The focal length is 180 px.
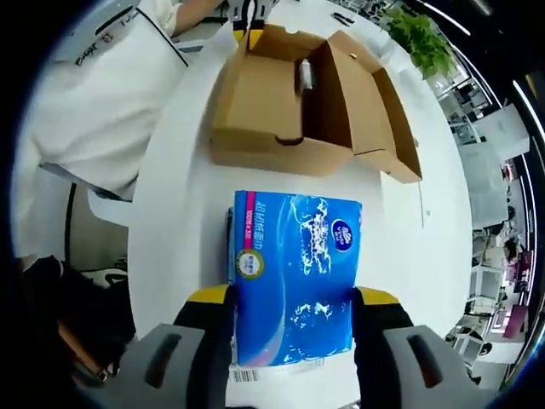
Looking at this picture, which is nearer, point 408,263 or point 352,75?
point 352,75

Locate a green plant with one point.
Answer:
(417, 35)

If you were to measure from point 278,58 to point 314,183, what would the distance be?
305mm

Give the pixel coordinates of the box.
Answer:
(281, 111)

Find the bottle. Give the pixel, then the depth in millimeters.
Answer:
(305, 75), 276 millimeters

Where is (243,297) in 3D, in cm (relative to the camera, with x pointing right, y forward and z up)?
(-2.6, 9.5, -5.3)

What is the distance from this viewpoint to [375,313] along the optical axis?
70 mm

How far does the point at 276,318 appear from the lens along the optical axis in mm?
95

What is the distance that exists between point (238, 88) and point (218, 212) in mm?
221

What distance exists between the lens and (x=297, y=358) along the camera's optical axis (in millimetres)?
92

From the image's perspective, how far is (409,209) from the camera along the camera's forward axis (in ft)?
1.109

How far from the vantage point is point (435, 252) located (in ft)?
1.182

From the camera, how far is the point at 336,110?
0.713 ft

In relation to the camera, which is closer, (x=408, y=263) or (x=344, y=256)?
(x=344, y=256)

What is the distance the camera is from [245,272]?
3.87 inches

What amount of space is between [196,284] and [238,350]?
13.7 cm

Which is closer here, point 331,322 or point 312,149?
point 331,322

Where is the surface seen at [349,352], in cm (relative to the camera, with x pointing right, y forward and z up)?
(11.4, 23.5, -26.5)

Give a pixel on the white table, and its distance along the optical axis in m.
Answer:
(170, 213), 0.199 m

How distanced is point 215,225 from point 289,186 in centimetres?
11.7

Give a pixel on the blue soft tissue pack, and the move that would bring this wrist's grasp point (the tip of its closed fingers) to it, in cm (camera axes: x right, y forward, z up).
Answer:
(294,285), offset (-0.7, -2.5, 0.8)

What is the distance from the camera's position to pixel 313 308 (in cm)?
10.2
